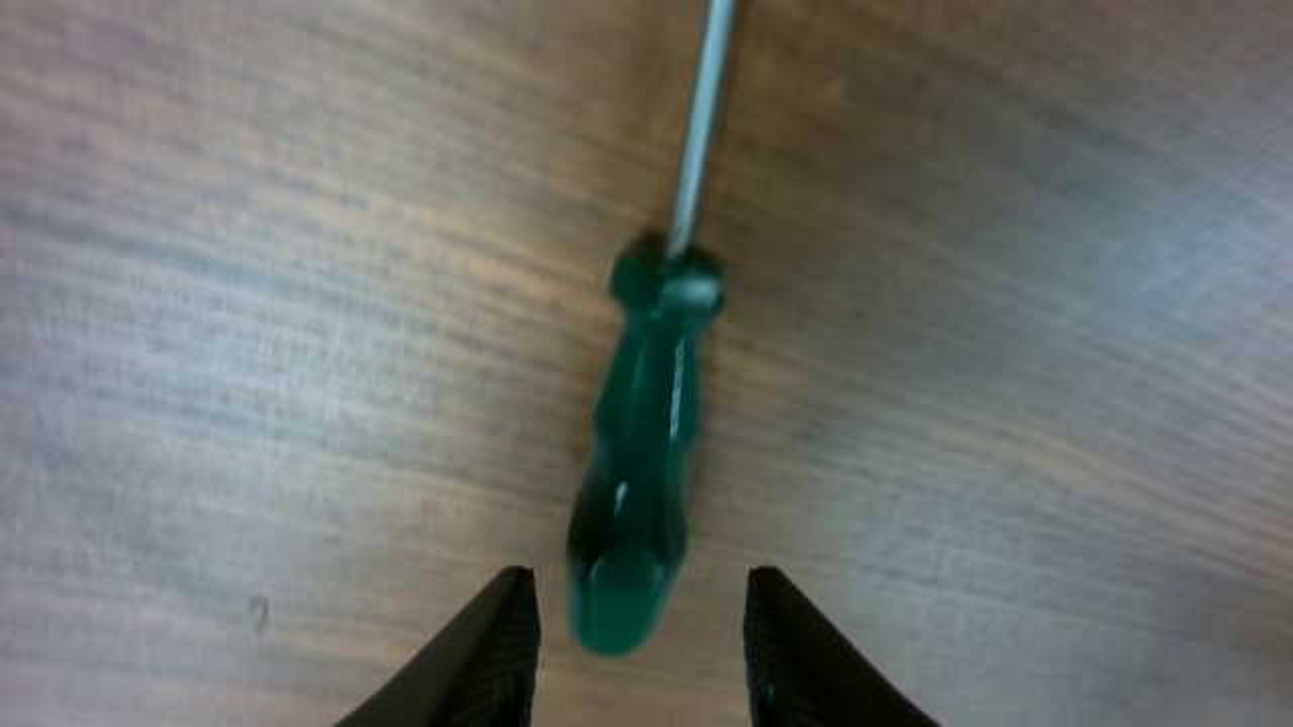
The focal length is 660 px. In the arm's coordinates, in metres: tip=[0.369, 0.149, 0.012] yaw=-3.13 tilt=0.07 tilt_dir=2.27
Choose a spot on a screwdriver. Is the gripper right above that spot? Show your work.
Screwdriver: at (627, 542)
Going straight down, the gripper lands at: (639, 555)
Error right in the image ≈ -0.001 m
Error up in the image ≈ 0.002 m
Image right, in the arm's axes = (cos(yaw), sin(yaw)) = (cos(-3.13), sin(-3.13)) = (-1.000, -0.012)
Image up, in the arm's axes = (-sin(yaw), cos(yaw)) = (0.012, -1.000)
Move = error right × image right + error up × image up = -0.001 × (-1.000, -0.012) + 0.002 × (0.012, -1.000) = (0.001, -0.002) m
New position = tip + move = (0.369, 0.149) + (0.001, -0.002) = (0.370, 0.147) m
Distance to move = √(0.001² + (-0.002)²) = 0.002 m
Lined up (within 0.02 m)? 0.002 < 0.02, so yes
